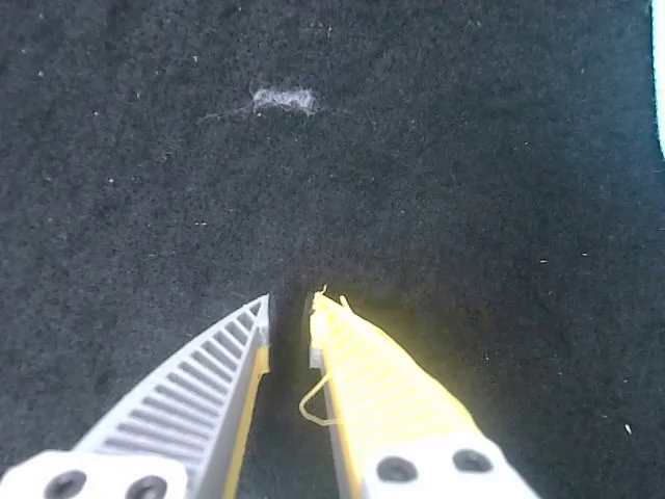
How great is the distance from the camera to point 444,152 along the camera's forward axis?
0.141 m

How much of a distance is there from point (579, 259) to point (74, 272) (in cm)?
14.6

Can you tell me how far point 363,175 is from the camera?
13.9 centimetres

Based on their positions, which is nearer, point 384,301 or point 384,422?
point 384,422

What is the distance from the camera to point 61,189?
130 mm

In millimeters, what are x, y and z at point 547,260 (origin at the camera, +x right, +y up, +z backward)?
(68, -5, -143)

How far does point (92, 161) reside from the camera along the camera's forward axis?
0.431 ft

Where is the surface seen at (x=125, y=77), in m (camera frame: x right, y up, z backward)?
(-0.055, 0.046, -0.133)

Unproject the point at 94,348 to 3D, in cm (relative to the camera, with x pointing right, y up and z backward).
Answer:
(-6.2, -2.9, -12.9)

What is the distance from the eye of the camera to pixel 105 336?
0.426 ft

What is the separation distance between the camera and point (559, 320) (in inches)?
5.61

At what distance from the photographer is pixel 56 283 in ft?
0.423

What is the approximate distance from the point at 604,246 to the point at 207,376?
122 millimetres

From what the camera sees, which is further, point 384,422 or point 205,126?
point 205,126

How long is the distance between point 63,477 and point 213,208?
0.258 feet

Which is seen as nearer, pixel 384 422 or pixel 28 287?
pixel 384 422

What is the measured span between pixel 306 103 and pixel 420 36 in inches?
1.60

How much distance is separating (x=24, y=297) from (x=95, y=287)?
18 mm

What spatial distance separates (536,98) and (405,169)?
4.7 cm

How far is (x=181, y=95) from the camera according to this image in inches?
5.30

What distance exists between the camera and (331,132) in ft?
0.454
